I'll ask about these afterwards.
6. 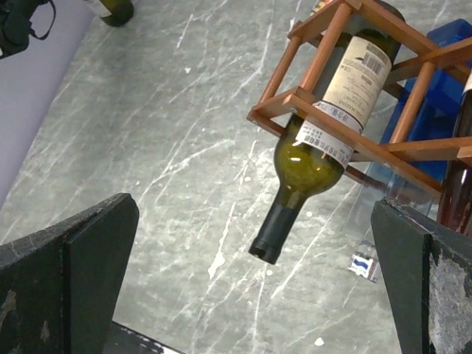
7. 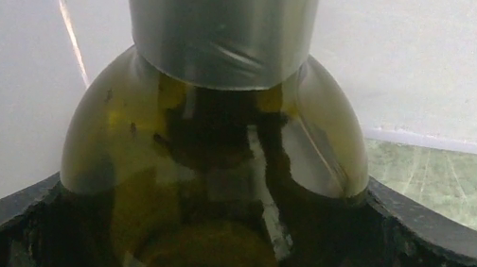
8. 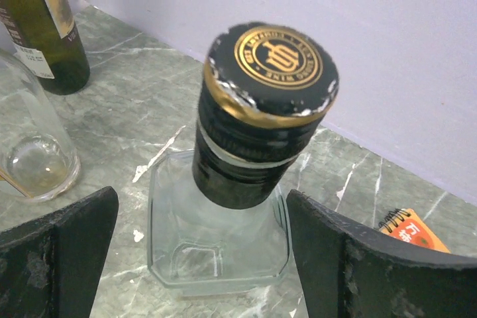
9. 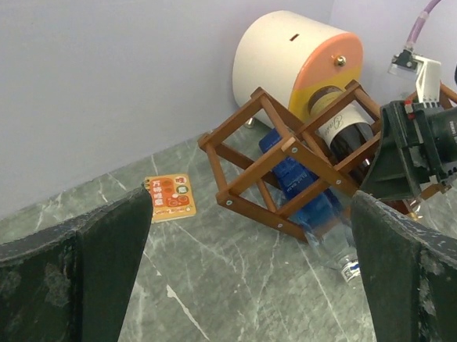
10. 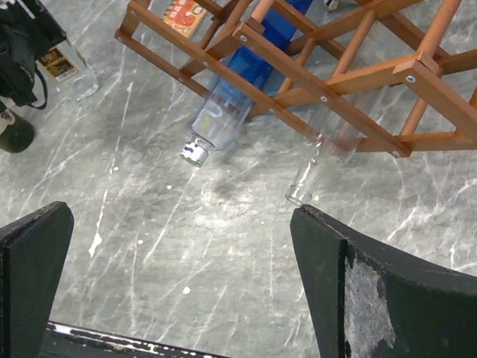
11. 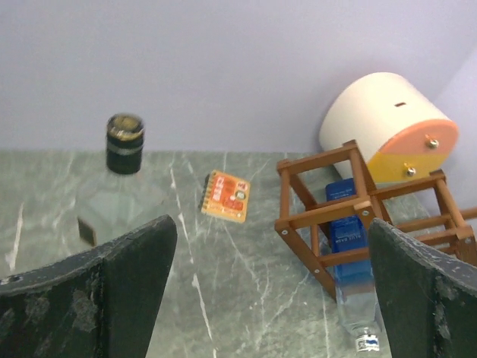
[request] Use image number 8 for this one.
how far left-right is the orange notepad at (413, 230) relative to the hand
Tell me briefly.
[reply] Best guess: 242 mm to the right.
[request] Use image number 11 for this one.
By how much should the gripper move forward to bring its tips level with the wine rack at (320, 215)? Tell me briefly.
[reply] About 147 mm along the axis.
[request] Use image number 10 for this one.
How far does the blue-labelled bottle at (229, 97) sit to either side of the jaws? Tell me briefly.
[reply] About 50 mm to the right, I think.
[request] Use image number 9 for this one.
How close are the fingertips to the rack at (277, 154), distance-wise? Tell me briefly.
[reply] About 261 mm from the rack at (277, 154).
